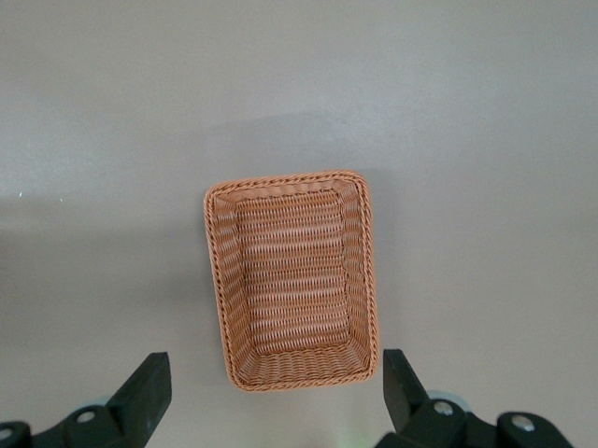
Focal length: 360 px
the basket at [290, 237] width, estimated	24.1 cm.
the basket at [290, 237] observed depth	59.6 cm.
